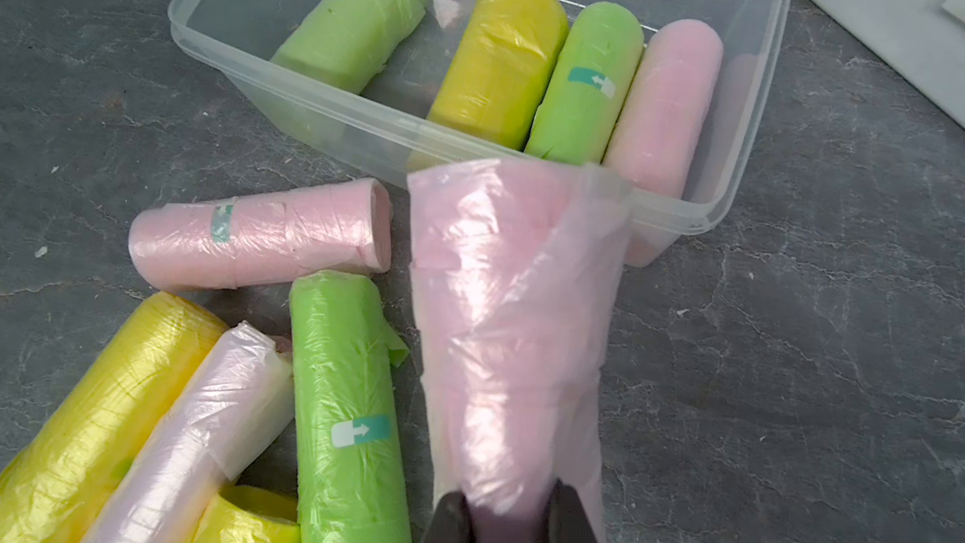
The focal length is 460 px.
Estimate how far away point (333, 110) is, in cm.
22.2
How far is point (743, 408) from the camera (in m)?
0.255
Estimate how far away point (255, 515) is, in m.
0.205
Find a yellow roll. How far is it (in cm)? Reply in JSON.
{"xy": [34, 515], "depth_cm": 20.9}
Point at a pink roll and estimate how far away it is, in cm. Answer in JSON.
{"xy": [259, 239], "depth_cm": 25.1}
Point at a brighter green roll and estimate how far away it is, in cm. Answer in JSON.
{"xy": [346, 342], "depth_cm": 22.8}
